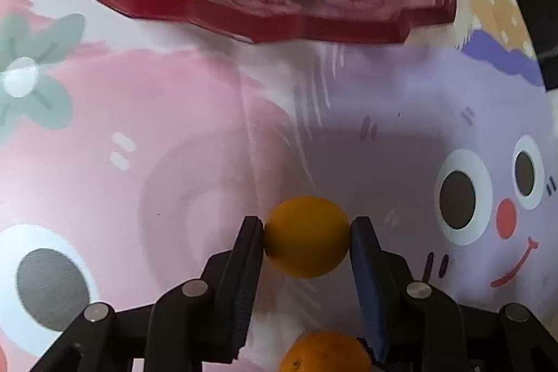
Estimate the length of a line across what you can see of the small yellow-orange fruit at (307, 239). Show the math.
Real size ≈ 3.1 cm
Opposite edges: (307, 196), (307, 278)
Apparent size = 278 - 196 = 82 px
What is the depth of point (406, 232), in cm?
18.4
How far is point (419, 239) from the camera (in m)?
0.19
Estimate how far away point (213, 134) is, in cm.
15.1
